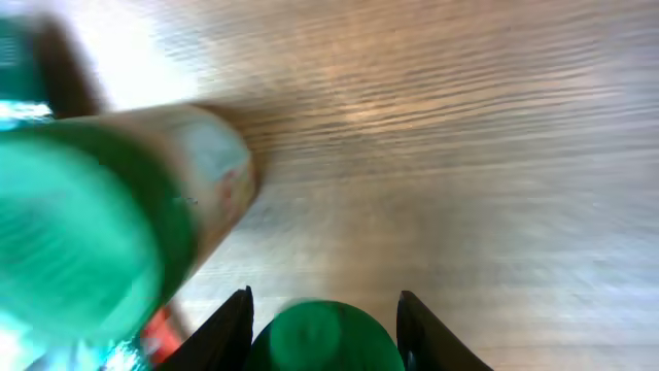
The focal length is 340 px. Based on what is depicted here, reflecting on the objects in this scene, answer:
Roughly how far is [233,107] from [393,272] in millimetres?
113

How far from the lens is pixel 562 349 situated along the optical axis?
0.173 meters

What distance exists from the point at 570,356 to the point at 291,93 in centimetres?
19.5

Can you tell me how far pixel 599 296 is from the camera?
16.1cm

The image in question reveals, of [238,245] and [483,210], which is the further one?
[238,245]

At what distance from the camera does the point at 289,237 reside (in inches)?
6.76

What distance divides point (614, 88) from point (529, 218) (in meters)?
0.062

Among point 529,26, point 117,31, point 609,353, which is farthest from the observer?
point 609,353

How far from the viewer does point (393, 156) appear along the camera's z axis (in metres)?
0.151

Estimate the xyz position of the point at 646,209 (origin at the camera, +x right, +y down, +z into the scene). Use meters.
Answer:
(0.140, 0.011, 0.145)

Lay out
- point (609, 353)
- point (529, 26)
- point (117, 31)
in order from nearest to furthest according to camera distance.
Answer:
point (529, 26) < point (117, 31) < point (609, 353)

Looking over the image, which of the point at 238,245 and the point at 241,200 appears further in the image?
the point at 238,245

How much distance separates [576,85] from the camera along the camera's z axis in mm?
133

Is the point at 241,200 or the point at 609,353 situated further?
the point at 609,353

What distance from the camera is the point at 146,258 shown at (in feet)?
0.281

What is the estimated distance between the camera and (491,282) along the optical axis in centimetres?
16.5

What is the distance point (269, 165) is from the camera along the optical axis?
0.161 meters

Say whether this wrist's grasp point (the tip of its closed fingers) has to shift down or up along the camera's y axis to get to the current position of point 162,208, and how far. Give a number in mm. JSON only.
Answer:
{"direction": "up", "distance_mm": 28}

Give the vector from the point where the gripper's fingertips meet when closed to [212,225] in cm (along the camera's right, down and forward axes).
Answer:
(-3.8, -2.1, 1.9)

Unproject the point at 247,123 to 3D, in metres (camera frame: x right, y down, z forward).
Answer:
(-0.037, -0.029, 0.155)

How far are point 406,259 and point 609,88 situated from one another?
0.111 m

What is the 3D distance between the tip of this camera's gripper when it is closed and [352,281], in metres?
0.083

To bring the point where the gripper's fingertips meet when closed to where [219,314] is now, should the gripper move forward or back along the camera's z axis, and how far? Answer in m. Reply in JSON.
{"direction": "back", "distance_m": 0.019}

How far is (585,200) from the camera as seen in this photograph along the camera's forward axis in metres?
0.147

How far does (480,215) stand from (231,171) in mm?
114

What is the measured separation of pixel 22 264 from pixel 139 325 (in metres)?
0.034

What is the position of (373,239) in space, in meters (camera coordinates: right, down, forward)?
(0.023, 0.027, 0.166)
